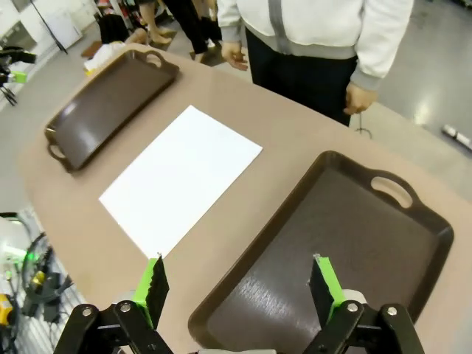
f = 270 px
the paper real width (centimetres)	29
